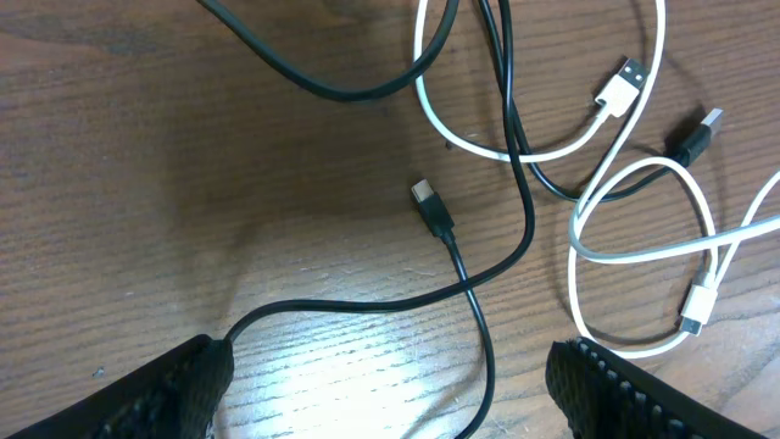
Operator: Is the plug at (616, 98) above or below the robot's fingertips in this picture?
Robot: Above
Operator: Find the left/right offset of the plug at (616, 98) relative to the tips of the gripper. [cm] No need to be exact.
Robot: Right: 10 centimetres
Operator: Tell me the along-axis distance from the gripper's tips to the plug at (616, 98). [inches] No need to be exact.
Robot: 4 inches
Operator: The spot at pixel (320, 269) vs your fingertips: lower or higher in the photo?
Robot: Higher
